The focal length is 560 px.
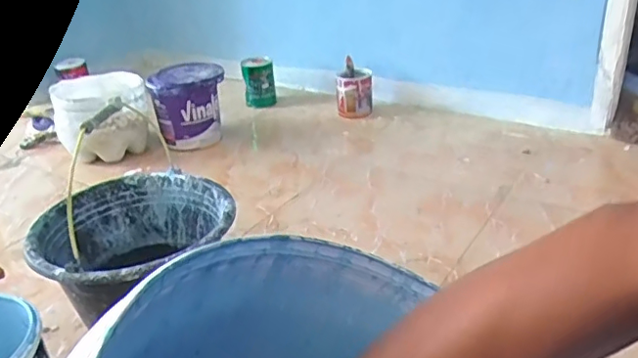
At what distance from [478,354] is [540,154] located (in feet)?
3.641

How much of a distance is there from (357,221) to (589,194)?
508 mm

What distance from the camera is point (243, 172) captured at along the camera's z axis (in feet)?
4.531

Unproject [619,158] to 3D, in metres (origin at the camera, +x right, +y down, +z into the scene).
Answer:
(0.707, -0.047, 1.312)

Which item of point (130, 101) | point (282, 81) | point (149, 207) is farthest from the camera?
point (282, 81)

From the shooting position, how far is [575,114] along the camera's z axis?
4.614 ft

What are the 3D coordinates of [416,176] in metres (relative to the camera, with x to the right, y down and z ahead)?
(0.217, -0.005, 1.247)

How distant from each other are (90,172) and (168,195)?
22.07 inches

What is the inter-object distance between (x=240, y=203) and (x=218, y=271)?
0.943 meters

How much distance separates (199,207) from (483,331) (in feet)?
2.397

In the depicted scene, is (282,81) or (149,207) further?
(282,81)

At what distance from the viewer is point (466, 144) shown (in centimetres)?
128.1

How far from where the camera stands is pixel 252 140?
164.1 centimetres

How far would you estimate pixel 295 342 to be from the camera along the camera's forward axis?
1.286ft

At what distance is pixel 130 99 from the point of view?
1.444 meters

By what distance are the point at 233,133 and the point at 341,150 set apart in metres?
0.310

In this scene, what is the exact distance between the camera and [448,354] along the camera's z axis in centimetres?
28.6

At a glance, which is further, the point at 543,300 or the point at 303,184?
the point at 303,184

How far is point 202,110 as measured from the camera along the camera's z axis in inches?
58.07

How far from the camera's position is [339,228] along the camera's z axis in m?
1.104

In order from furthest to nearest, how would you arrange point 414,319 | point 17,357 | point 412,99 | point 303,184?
point 412,99 > point 303,184 > point 17,357 > point 414,319

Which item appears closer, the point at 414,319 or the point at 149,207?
the point at 414,319

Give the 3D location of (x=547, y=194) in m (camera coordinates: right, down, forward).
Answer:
(0.487, 0.032, 1.191)
